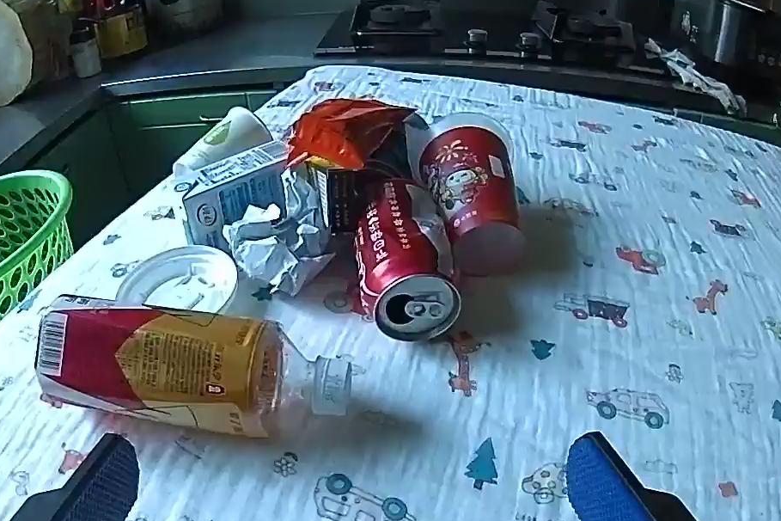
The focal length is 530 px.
* **distance camera to the lid at <193, 276>:** 404 millimeters.
* **required jaw opening for the red drink can at <403, 253>:** 57 millimeters.
* **the red drink can at <403, 253> depth value:** 315 millimeters.
